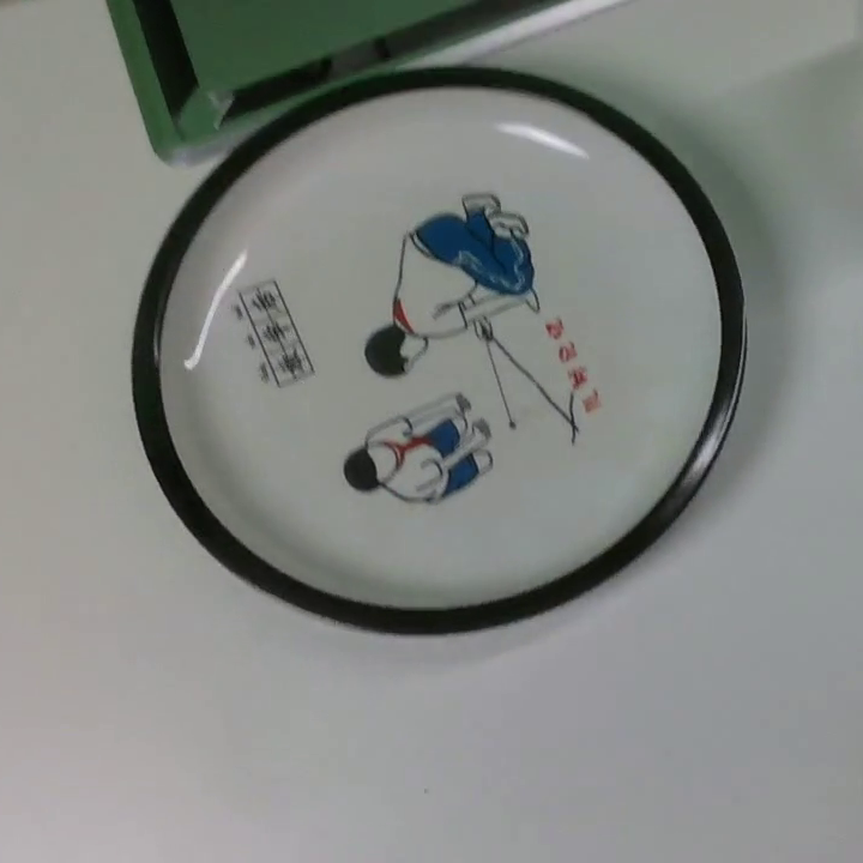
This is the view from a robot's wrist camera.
I'm about to grab the plate located at x=439, y=339. How wide is it in centimeters?
=> 18.6 centimetres
Looking at this photo, what's the depth of the plate located at x=439, y=339 in centimeters?
=> 34.7 centimetres
